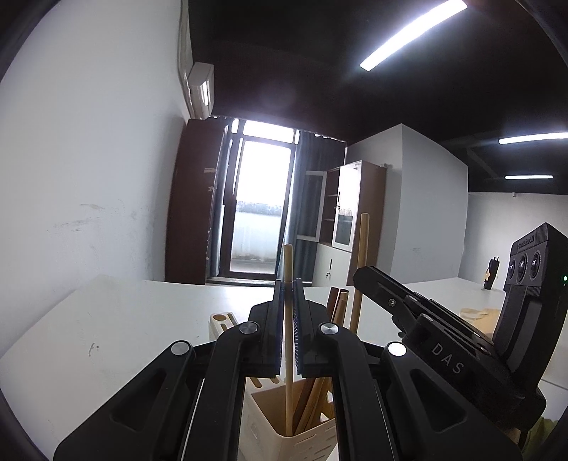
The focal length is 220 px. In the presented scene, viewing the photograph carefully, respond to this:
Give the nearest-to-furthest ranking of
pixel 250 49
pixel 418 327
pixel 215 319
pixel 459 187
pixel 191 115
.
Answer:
pixel 418 327 < pixel 215 319 < pixel 250 49 < pixel 191 115 < pixel 459 187

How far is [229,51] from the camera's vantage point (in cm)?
163.2

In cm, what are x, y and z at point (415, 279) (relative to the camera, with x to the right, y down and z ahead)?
(157.5, 55.2, 232.5)

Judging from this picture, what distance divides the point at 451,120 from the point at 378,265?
2337 mm

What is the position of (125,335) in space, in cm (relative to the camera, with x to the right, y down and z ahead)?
(-36.0, 22.6, 34.6)

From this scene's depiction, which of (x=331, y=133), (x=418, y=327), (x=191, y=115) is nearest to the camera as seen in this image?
(x=418, y=327)

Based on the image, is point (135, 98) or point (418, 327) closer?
point (418, 327)

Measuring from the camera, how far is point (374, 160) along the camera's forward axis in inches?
102.79

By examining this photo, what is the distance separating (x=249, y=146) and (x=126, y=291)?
3.033 meters

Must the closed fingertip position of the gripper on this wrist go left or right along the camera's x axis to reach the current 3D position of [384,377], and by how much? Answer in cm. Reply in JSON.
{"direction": "right", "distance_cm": 3.6}

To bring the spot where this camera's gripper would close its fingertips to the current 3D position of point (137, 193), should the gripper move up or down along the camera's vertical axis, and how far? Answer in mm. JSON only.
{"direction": "up", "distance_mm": 286}

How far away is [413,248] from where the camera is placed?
7.433 ft

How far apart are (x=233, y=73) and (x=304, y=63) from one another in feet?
2.748

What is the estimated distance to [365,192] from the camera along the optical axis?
2.299m

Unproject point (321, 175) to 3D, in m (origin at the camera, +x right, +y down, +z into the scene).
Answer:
(0.490, -0.869, 3.083)

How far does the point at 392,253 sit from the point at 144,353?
2375 millimetres

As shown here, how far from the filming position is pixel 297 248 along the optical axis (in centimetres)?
321.9

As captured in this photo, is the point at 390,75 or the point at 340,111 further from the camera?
the point at 340,111

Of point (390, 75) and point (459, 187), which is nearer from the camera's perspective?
point (390, 75)

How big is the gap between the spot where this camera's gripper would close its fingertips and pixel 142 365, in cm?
37.1

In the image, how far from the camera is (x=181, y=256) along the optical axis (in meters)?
1.991

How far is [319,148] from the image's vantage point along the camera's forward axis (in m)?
3.232

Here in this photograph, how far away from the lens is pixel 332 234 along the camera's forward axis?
2781mm

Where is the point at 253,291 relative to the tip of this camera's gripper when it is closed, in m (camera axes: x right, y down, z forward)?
(-0.128, 0.180, 0.667)

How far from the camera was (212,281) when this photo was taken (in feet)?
9.185

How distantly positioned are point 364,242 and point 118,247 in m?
1.216

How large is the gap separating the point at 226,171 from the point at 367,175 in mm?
1954
